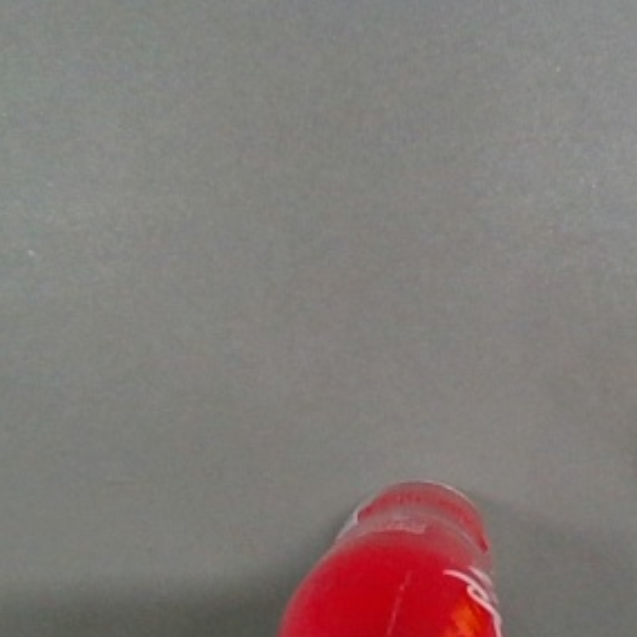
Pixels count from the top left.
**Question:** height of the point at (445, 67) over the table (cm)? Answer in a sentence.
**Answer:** Its height is 0.0 centimetres.

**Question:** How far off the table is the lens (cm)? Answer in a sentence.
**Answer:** It's 31.2 centimetres up.

